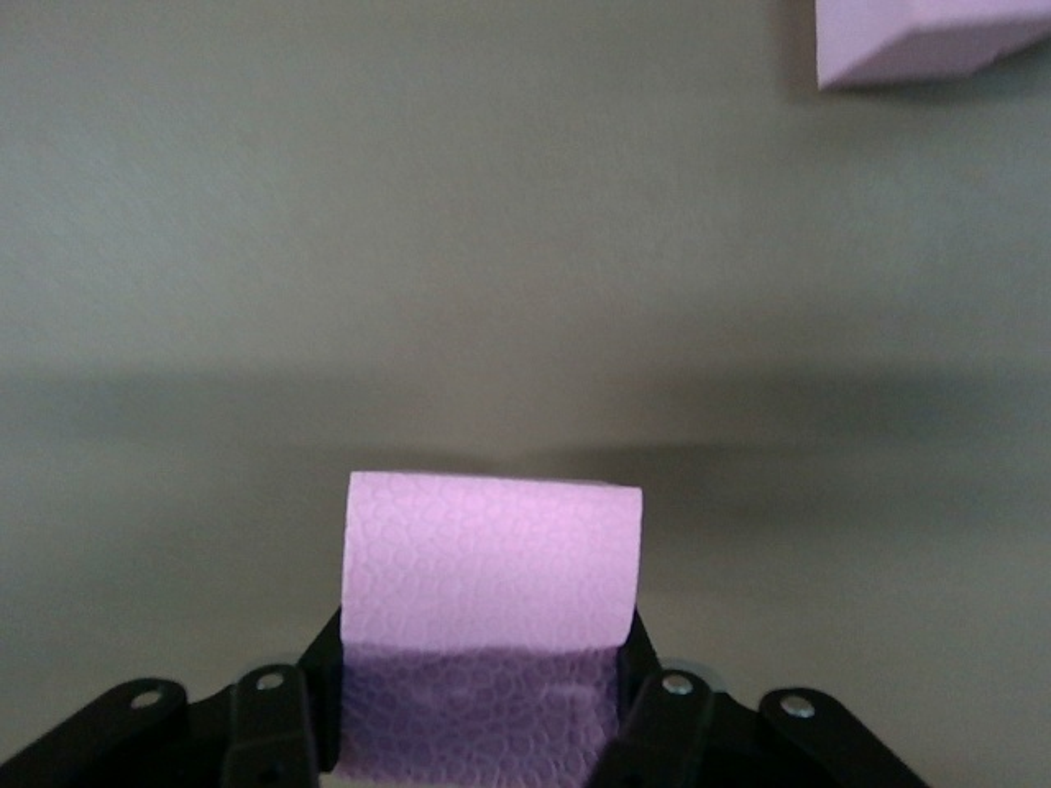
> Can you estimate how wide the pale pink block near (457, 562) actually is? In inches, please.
It measures about 1.3 in.
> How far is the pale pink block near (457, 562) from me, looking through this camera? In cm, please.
It's 12.4 cm away.
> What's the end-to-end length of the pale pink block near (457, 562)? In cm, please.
It comes to about 5.8 cm.
